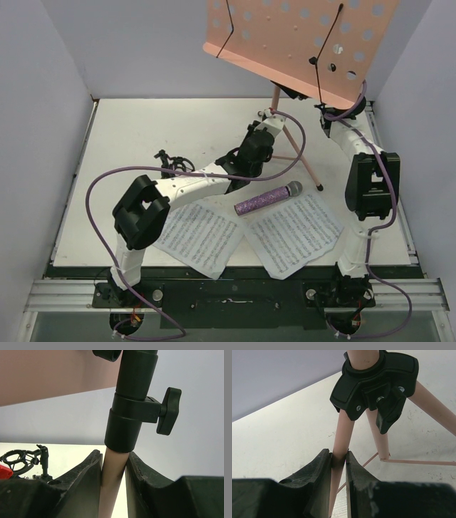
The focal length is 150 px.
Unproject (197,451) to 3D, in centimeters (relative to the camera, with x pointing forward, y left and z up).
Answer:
(73.9, -42.0, -8.8)

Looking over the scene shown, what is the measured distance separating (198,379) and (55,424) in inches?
27.92

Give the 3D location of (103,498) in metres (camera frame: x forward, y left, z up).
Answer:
(0.131, 0.007, -0.055)

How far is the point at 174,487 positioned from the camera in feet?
0.112

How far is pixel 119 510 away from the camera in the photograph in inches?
21.47

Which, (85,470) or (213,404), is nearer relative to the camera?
(85,470)

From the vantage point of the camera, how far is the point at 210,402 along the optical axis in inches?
24.98

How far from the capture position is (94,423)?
2.902 feet

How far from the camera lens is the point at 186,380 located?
1.959 feet

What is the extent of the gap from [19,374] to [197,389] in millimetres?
676

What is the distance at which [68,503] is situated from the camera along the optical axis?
5.3cm

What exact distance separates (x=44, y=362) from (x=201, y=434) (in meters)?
0.757

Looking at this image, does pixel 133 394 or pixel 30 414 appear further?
pixel 30 414

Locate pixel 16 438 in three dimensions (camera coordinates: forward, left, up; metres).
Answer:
(0.825, 0.507, -0.024)

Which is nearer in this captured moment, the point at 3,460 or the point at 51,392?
the point at 51,392

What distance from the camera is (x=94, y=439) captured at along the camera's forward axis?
0.937 metres

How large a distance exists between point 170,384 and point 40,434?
0.695 m

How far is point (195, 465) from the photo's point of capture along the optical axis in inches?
30.44

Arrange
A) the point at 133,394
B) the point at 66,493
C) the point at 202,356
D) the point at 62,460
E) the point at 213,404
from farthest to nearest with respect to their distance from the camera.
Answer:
1. the point at 62,460
2. the point at 213,404
3. the point at 202,356
4. the point at 133,394
5. the point at 66,493

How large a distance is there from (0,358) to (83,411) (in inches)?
30.31

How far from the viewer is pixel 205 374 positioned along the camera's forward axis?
1.922 feet

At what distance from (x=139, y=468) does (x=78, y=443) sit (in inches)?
33.81

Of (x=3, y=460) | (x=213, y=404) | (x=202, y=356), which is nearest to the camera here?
(x=3, y=460)
